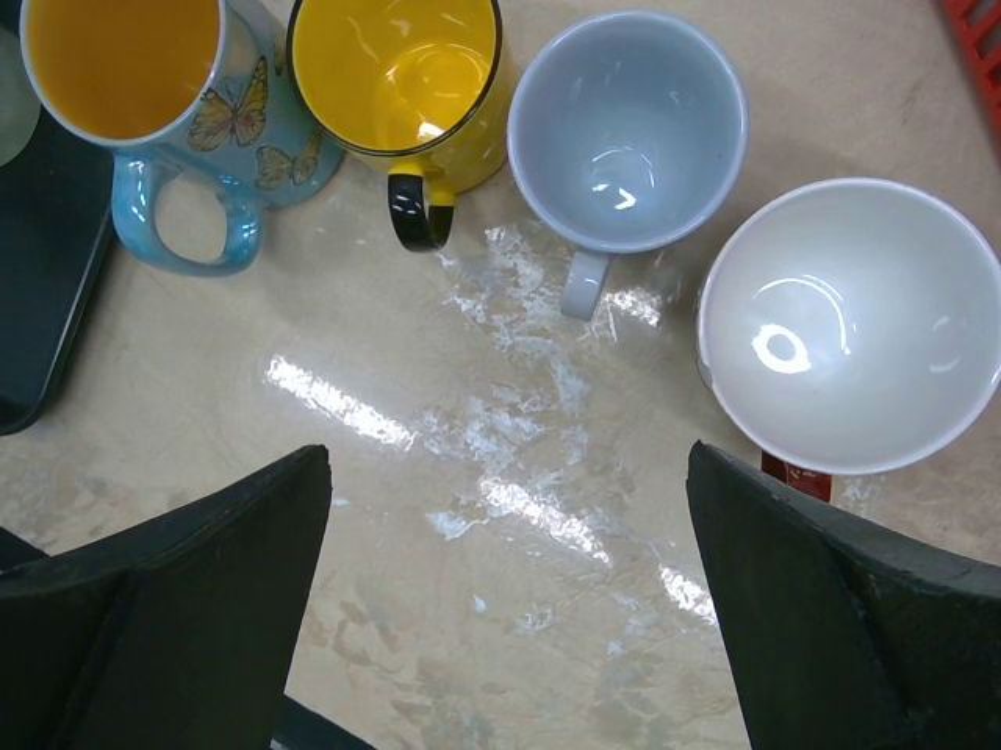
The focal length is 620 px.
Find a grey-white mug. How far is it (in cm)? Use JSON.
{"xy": [627, 124], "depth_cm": 27.1}
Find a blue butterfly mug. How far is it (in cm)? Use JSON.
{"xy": [179, 85], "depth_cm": 28.5}
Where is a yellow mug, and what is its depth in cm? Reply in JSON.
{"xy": [404, 78], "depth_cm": 31.6}
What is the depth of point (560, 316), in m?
0.322
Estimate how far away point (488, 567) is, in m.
0.337
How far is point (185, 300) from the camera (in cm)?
35.1
